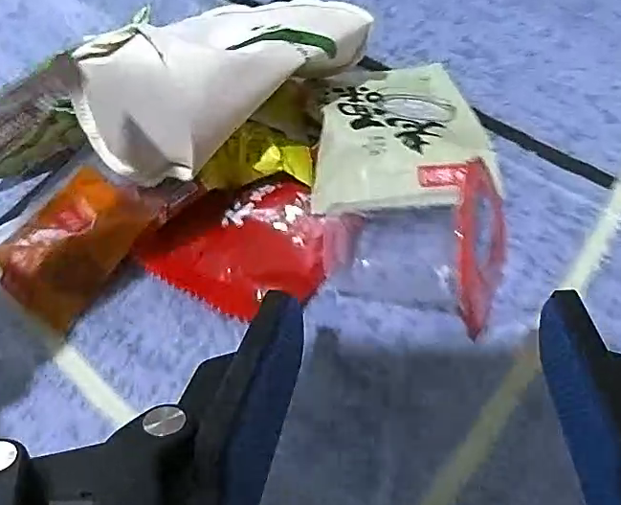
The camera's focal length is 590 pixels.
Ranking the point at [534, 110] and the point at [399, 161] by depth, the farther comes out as the point at [534, 110].
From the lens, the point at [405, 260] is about 7 inches away.
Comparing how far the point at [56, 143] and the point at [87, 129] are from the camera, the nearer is the point at [87, 129].
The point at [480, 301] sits 6 inches from the camera.
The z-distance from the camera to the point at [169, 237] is 7 inches.
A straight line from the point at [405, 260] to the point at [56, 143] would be 5 inches long.
